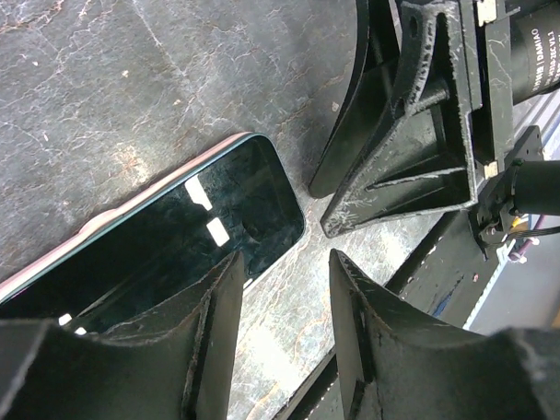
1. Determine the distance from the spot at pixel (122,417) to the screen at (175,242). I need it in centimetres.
12.6 centimetres
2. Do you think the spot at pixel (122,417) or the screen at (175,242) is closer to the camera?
The spot at pixel (122,417)
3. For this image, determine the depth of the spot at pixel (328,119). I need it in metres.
0.246 metres
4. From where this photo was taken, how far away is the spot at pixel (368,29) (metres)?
0.183 metres
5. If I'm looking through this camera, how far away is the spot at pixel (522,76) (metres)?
0.159 metres
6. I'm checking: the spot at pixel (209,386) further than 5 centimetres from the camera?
Yes
